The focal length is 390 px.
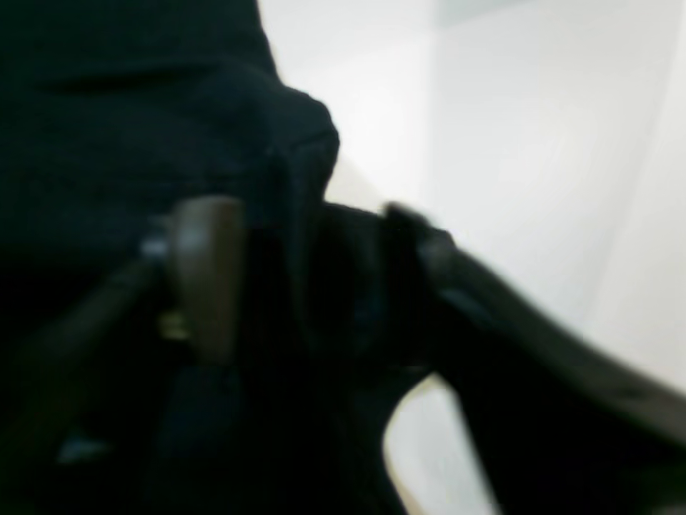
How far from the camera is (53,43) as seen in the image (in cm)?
12.0

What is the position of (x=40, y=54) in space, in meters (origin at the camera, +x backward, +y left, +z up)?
(-0.119, 0.099, 0.066)

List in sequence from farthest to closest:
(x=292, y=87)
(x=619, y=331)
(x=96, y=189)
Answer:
1. (x=619, y=331)
2. (x=292, y=87)
3. (x=96, y=189)

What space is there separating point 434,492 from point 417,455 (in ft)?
0.054

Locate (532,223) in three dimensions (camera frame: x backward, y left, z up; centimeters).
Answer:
(-18.2, -8.4, 1.5)

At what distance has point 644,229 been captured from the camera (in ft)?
0.654

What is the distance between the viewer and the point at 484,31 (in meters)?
0.183

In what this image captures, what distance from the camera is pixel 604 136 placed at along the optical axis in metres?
0.197

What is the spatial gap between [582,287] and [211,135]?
171 mm

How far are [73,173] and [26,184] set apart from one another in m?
0.014

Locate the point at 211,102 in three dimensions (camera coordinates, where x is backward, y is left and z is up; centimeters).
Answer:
(-12.9, 4.4, 5.2)

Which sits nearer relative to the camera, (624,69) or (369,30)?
(369,30)

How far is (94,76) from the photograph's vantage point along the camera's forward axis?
121 millimetres

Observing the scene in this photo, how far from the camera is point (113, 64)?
0.403 ft

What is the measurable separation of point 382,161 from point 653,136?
0.144 metres

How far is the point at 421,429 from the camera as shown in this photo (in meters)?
0.159

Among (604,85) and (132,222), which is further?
(604,85)

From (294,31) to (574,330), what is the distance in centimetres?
17.6

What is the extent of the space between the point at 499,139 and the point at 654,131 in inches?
3.51

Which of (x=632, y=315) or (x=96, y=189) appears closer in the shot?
(x=96, y=189)

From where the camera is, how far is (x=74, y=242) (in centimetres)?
11.5

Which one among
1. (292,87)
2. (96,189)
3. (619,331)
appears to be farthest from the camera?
(619,331)

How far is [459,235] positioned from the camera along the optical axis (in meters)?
0.171
